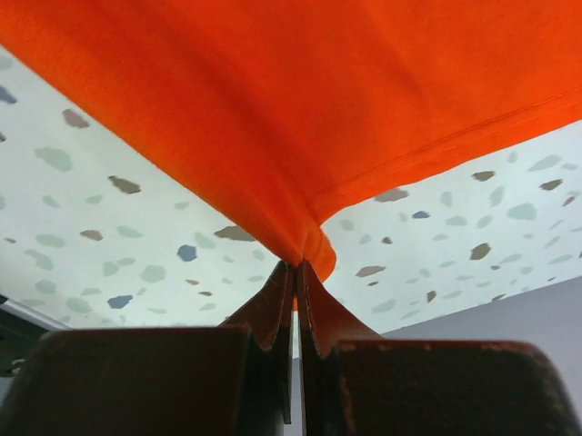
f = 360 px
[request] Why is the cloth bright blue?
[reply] The cloth isn't blue; it's bright orange-red.
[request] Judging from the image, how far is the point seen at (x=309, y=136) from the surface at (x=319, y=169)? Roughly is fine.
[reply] Roughly 2 centimeters in a straight line.
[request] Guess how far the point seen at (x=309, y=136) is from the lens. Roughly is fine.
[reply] The camera is 17 centimeters from the point seen at (x=309, y=136).
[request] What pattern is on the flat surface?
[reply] It has scattered irregular speckles, like terrazzo, in grey, brown and greenish tones.
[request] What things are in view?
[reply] An orange-red cloth, a white speckled surface and dark gripper fingers are in view.
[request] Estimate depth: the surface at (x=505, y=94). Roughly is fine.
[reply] I'd estimate 16 centimeters.
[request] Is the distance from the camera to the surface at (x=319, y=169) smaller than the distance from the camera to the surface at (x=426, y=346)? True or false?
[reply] False.
